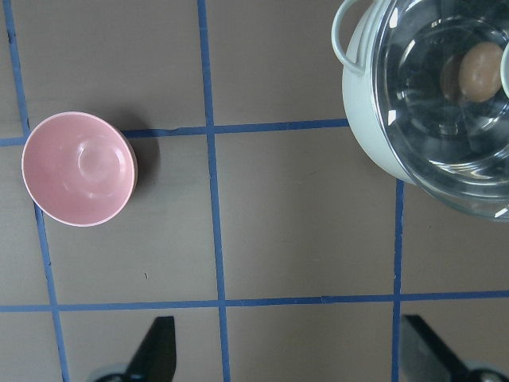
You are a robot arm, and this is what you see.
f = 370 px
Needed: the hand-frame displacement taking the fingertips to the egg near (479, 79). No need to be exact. 21 cm right, 15 cm up and 23 cm forward
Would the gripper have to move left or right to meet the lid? Right
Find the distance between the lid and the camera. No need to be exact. 41 cm
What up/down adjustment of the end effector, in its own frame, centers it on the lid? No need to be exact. 13 cm up
